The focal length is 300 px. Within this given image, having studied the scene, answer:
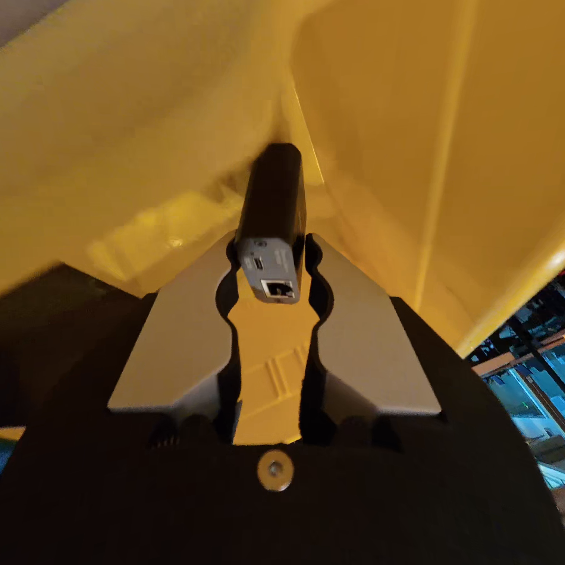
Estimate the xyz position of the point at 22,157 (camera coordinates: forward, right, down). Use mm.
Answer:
(98, -90, -43)

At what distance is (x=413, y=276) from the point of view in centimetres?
11.9

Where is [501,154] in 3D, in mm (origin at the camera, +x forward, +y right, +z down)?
(44, 32, -19)

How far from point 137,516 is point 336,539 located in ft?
0.10

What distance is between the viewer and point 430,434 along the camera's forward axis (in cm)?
6.2

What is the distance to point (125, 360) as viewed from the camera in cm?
7.3

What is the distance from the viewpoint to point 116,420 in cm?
6.1

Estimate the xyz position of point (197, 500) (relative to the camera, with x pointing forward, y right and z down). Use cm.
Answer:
(4.8, -1.3, 3.3)

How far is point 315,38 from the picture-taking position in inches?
2.88

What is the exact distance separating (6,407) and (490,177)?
14.0cm

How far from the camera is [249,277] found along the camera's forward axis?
0.392 feet

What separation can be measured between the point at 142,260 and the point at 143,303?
8.0cm

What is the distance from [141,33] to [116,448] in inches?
4.22

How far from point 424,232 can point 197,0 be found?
9.3cm

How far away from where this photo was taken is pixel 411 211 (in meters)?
0.08

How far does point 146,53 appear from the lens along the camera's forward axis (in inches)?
3.40

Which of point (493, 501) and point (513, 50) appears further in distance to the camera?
point (493, 501)

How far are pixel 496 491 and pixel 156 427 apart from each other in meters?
0.06

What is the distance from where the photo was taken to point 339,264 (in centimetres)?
10.9
